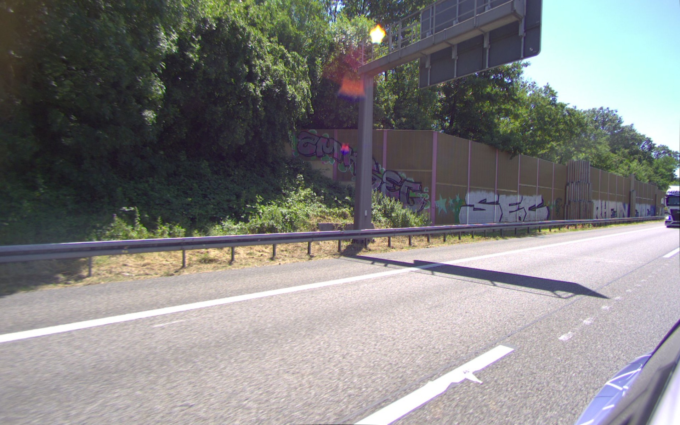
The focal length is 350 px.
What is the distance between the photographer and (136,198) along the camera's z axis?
11.7 meters

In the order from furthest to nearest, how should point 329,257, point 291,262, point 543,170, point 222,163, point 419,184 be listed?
point 543,170, point 419,184, point 222,163, point 329,257, point 291,262

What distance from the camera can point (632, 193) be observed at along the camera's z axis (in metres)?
49.2

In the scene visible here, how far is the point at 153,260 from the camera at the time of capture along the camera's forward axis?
9031mm

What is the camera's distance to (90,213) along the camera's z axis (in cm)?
1074

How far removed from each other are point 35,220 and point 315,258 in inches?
292

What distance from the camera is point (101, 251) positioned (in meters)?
7.60

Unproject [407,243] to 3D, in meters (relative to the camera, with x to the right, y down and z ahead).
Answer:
(2.98, 1.39, 14.68)

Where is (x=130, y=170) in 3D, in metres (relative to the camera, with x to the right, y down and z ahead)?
(-7.54, -1.33, 12.91)

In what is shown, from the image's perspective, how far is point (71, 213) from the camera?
1039cm

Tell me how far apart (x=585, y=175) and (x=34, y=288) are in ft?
143

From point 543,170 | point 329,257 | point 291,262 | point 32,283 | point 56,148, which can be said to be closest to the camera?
point 32,283

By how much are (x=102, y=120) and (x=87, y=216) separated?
3.84m

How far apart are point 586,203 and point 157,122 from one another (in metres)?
39.7

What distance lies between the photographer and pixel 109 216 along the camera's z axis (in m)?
10.4

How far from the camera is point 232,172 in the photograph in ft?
51.7

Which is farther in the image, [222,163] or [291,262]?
[222,163]

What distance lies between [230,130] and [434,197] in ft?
40.5

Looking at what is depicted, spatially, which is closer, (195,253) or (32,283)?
(32,283)

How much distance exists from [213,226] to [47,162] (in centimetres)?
539

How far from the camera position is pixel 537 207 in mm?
31270

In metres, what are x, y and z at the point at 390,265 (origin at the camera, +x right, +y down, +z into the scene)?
(1.43, 1.43, 9.23)

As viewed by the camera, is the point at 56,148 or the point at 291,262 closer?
the point at 291,262
